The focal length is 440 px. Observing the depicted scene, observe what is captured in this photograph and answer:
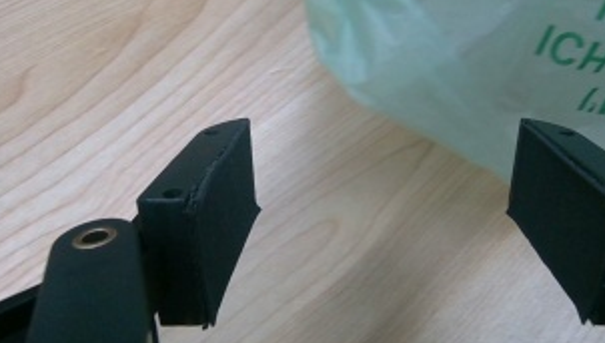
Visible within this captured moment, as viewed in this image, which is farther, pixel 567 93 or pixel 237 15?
pixel 237 15

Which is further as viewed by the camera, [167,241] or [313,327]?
[313,327]

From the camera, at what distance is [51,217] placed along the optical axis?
156 millimetres

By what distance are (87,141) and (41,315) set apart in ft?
0.40

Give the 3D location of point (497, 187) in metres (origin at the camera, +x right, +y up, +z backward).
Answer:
(0.068, -0.006, -0.146)

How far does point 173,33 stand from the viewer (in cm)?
18.9

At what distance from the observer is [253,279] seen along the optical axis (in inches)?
5.53

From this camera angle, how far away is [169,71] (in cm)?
18.0

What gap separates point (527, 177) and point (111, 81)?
0.16 meters

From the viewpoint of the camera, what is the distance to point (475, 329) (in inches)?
5.04

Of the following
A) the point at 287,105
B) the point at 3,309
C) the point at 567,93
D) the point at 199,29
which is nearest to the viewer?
the point at 3,309

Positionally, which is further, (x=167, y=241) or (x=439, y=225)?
(x=439, y=225)

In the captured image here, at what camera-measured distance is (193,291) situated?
0.255ft

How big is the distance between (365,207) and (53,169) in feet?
0.36

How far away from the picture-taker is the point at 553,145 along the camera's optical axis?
8.3 cm

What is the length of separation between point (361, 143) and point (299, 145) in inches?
0.90

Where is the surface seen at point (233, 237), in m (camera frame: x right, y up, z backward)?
(-0.014, -0.013, -0.093)

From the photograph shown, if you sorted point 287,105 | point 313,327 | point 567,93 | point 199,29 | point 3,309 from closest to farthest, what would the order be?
point 3,309 < point 567,93 < point 313,327 < point 287,105 < point 199,29

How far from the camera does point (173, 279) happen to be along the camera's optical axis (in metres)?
0.08

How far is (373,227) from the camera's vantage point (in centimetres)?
14.4

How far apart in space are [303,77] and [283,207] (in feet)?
0.18

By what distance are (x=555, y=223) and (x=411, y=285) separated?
60mm

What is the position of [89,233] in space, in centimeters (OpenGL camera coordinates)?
(-3.4, -1.0, -7.5)
